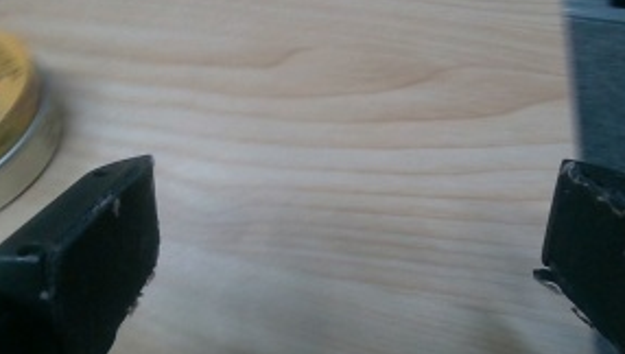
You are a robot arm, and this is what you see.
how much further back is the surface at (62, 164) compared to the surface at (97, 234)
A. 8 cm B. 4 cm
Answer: A
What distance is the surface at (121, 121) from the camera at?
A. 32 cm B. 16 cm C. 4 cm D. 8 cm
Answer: B
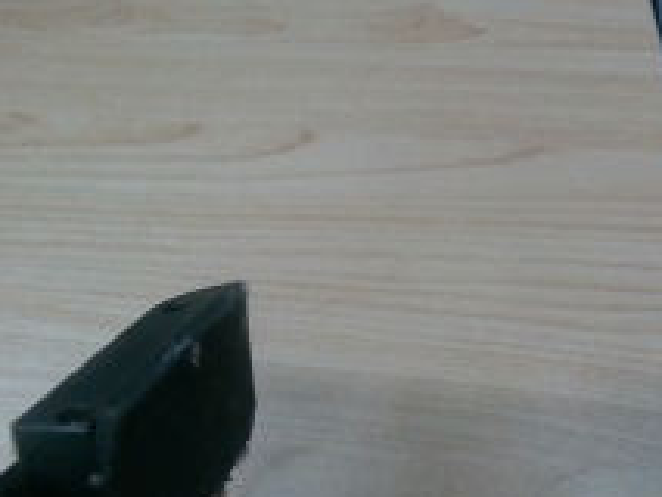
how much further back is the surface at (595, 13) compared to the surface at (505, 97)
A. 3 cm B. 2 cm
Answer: A
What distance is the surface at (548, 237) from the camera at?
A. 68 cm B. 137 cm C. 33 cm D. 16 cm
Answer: D
